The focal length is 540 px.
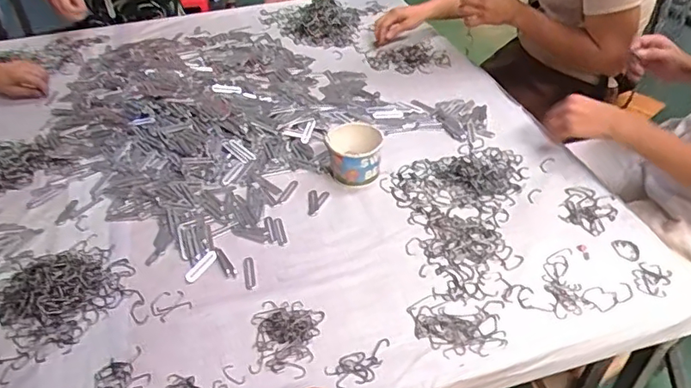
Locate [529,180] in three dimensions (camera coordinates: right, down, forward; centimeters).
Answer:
(31.0, -2.2, 91.3)

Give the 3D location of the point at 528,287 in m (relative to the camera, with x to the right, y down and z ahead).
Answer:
(0.246, 0.127, 0.733)

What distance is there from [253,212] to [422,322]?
1.063 feet

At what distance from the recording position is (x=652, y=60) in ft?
3.151

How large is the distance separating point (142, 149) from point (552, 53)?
35.28 inches

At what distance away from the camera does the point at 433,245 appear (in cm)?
79.9

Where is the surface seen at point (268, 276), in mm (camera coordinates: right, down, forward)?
(-108, 117, 765)

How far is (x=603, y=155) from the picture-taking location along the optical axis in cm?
103.3

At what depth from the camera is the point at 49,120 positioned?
3.555 ft

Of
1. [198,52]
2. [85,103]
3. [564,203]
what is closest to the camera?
[564,203]

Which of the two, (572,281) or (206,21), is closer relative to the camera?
(572,281)

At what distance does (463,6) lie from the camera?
1.239m

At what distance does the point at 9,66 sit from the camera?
109.2cm

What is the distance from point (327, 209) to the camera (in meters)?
0.867

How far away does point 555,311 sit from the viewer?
70.6 cm

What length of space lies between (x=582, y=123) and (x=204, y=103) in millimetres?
653

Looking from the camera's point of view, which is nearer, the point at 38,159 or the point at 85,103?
the point at 38,159

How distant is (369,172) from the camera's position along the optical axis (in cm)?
88.4

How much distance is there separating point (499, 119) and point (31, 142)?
35.63 inches

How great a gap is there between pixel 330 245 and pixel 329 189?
132 millimetres

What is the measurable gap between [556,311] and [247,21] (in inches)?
40.77

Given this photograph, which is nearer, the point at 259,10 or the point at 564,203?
the point at 564,203

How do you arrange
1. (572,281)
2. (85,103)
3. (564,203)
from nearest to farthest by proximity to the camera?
(572,281) → (564,203) → (85,103)
